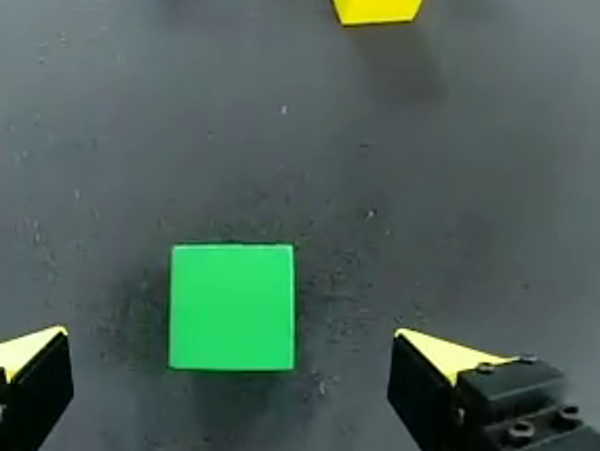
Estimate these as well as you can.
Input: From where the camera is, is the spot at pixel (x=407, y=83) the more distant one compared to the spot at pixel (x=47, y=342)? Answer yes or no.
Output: yes
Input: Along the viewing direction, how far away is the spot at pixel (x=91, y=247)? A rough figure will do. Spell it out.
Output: one hundred thirty-four millimetres
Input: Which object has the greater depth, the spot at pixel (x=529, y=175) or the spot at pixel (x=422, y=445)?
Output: the spot at pixel (x=529, y=175)
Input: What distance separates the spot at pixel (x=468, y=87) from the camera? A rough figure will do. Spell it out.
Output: one hundred fifty-nine millimetres
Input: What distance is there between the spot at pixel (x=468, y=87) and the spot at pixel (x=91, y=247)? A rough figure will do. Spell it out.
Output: one hundred fifty millimetres
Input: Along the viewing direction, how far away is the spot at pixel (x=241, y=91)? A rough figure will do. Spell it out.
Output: one hundred forty-nine millimetres
